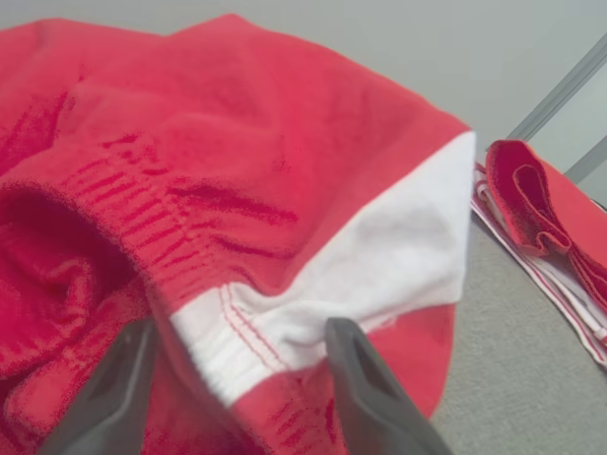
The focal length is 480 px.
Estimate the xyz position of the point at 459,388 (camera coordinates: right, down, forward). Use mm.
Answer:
(68, 70, 210)

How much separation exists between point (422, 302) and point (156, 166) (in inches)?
2.75

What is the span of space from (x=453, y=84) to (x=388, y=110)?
2.512 feet

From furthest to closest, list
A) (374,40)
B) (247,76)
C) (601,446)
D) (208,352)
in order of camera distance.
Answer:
(374,40) > (601,446) > (247,76) > (208,352)

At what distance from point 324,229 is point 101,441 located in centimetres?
6.7

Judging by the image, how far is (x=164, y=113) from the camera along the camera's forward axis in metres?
0.12

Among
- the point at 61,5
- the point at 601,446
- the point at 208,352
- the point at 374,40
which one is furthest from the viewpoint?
the point at 374,40

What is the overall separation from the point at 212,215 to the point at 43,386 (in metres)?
0.05

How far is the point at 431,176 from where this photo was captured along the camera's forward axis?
0.394 feet

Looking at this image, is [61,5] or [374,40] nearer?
[61,5]

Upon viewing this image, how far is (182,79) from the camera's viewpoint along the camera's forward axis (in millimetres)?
134

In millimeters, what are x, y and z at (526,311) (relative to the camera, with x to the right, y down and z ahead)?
(130, 50, 293)

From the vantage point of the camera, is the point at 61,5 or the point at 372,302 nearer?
the point at 372,302

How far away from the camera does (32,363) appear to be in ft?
0.30

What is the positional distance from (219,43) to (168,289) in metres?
0.08

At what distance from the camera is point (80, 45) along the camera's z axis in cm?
13.6

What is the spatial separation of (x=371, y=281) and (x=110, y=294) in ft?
0.19

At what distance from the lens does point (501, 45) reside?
0.83m

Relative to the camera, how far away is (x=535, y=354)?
263 millimetres

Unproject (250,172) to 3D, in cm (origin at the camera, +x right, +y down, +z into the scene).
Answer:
(-1.2, -1.2, 11.4)

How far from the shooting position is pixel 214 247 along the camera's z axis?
0.10m

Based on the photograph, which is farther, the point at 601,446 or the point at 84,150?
the point at 601,446

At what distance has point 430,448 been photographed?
71 mm
